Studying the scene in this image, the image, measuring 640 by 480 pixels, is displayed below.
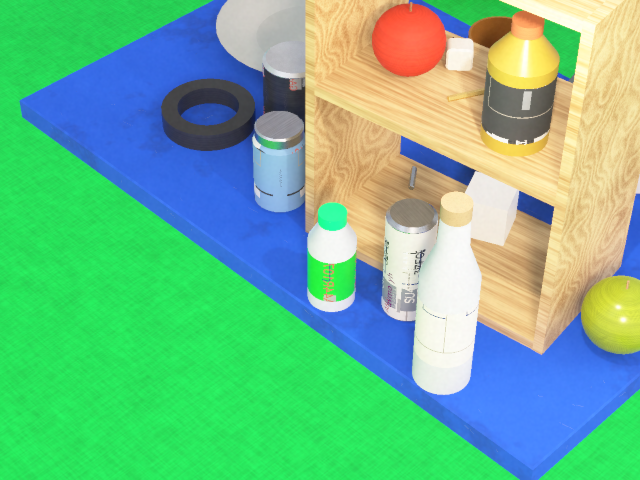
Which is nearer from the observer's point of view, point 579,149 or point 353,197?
point 579,149

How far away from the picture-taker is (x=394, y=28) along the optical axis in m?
1.442

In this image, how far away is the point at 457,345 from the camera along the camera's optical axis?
139.5cm

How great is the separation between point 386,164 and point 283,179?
0.149 metres

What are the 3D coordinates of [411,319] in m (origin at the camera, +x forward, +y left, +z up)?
(1.510, -0.097, -0.084)

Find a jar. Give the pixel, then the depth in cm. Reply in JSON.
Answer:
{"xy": [279, 161], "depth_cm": 158.6}

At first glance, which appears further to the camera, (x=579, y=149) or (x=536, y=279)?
(x=536, y=279)

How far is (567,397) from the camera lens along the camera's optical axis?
4.723 ft

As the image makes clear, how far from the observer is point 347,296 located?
59.84 inches

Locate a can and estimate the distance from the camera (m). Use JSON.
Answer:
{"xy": [406, 254], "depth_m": 1.446}

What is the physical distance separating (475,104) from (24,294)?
63.17 inches

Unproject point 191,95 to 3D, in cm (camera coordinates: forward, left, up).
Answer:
(178.0, 16.0, 18.0)

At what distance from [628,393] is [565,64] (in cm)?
208.0

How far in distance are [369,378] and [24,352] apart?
66.2 centimetres

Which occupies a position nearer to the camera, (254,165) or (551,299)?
(551,299)

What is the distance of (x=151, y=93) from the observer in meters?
1.813

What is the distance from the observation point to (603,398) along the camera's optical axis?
143.9cm

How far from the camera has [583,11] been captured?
122.5 centimetres

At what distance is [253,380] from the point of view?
8.810ft
